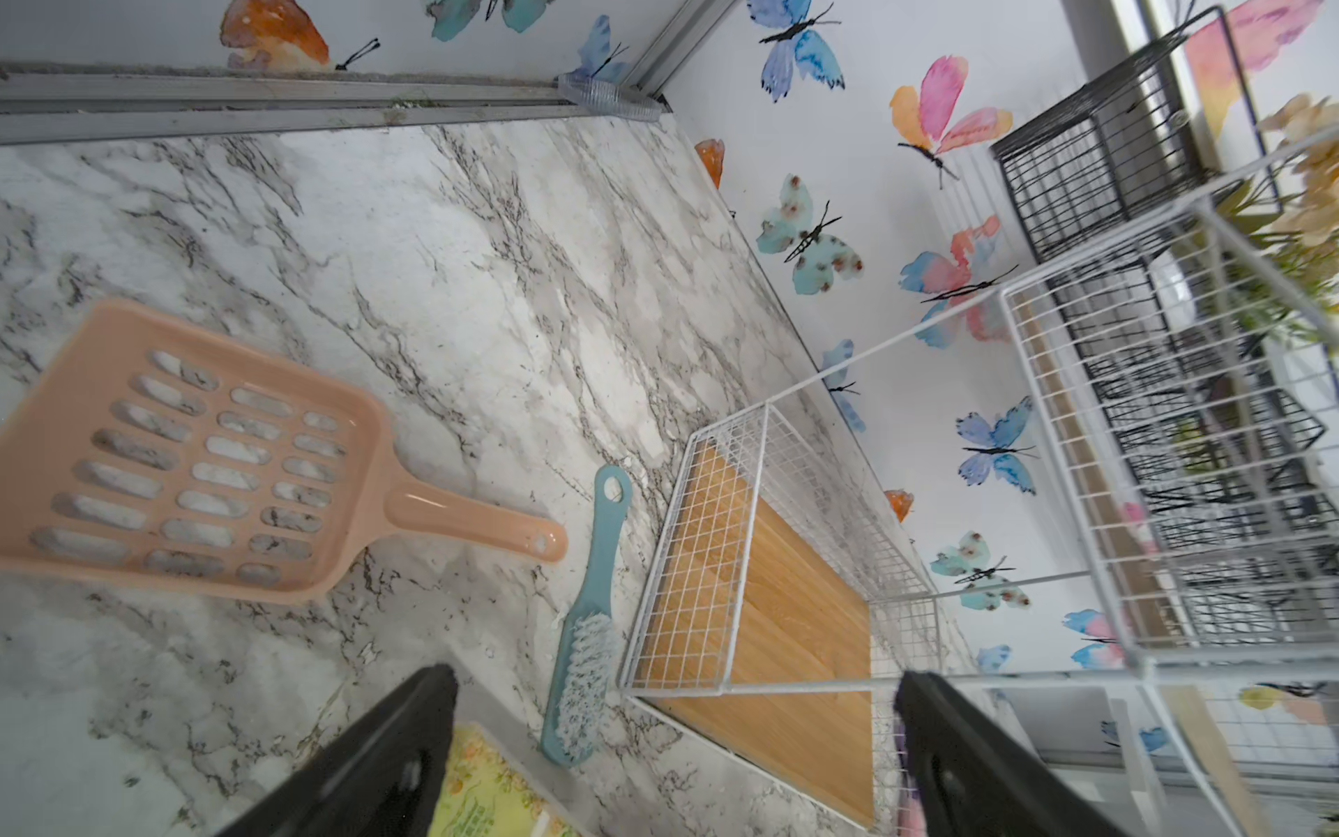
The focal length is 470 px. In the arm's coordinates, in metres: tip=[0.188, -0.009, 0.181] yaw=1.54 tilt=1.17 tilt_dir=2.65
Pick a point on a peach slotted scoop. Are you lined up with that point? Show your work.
Peach slotted scoop: pixel (190, 465)
Where the gripper would land, going straight down: (380, 699)
Offset right in the image ≈ -0.087 m
Offset up in the image ≈ 0.069 m
Image right, in the arm's axes = (cos(yaw), sin(yaw)) = (cos(1.54), sin(1.54)) = (0.031, 1.000)
Image up, in the arm's axes = (-sin(yaw), cos(yaw)) = (-1.000, 0.031)
Move = offset right × image right + offset up × image up = -0.087 × (0.031, 1.000) + 0.069 × (-1.000, 0.031) = (-0.072, -0.085) m
New position = tip + move = (0.188, -0.009) + (-0.072, -0.085) = (0.116, -0.094) m
Distance to move = √((-0.072)² + (-0.085)²) = 0.111 m
Lined up (within 0.02 m)? 0.111 ≥ 0.02, so no
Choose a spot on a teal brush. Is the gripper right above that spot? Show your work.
Teal brush: pixel (591, 636)
Where the gripper would land, going straight down: (380, 699)
Offset right in the image ≈ 0.096 m
Offset up in the image ≈ 0.030 m
Image right, in the arm's axes = (cos(yaw), sin(yaw)) = (cos(1.54), sin(1.54)) = (0.031, 1.000)
Image up, in the arm's axes = (-sin(yaw), cos(yaw)) = (-1.000, 0.031)
Move = offset right × image right + offset up × image up = 0.096 × (0.031, 1.000) + 0.030 × (-1.000, 0.031) = (-0.027, 0.097) m
New position = tip + move = (0.188, -0.009) + (-0.027, 0.097) = (0.161, 0.088) m
Distance to move = √((-0.027)² + 0.097²) = 0.101 m
Lined up (within 0.02 m)? 0.101 ≥ 0.02, so no
